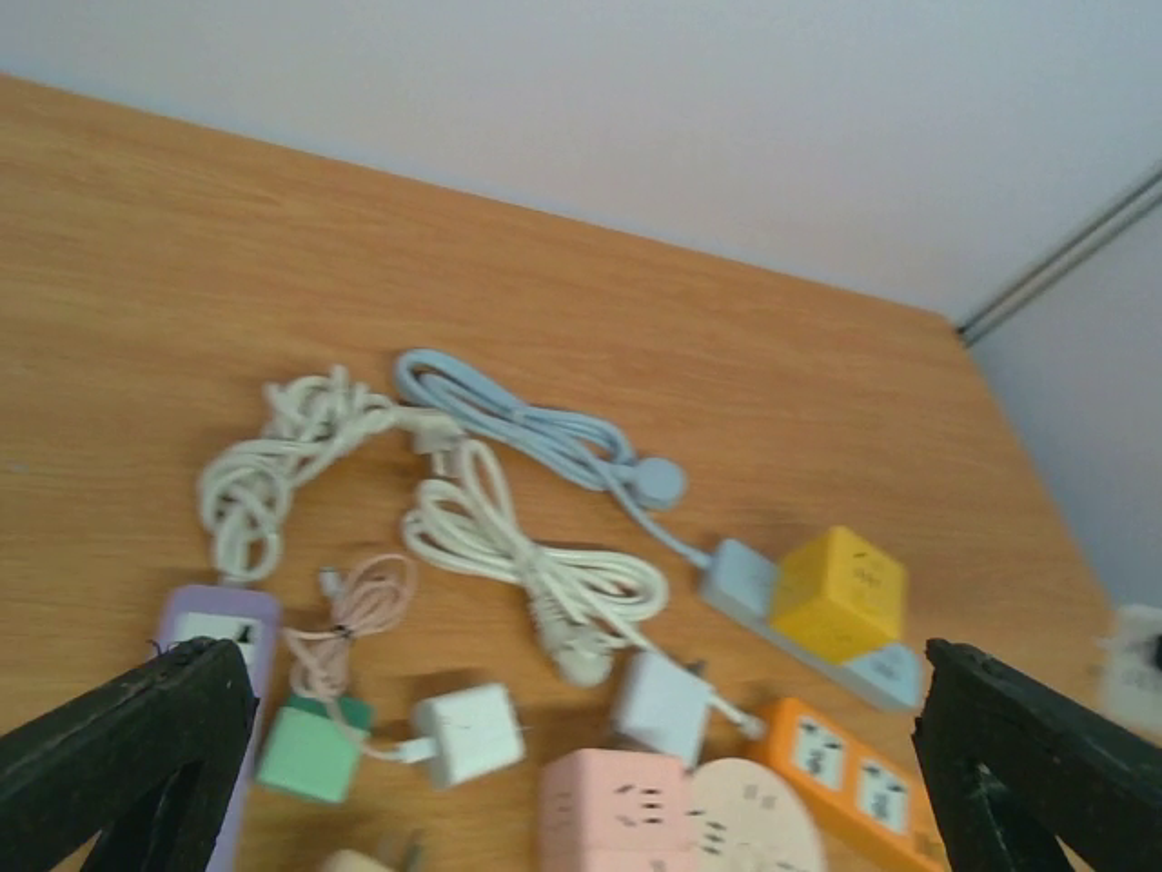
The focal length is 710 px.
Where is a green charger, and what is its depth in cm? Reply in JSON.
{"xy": [309, 762], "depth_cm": 31.9}
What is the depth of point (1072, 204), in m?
0.768
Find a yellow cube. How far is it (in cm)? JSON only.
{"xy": [841, 591], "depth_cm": 43.3}
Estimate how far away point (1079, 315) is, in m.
0.807
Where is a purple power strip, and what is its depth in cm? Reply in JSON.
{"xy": [220, 613], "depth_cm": 33.2}
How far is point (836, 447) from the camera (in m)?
0.652
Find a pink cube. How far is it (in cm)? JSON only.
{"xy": [614, 807], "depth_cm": 33.2}
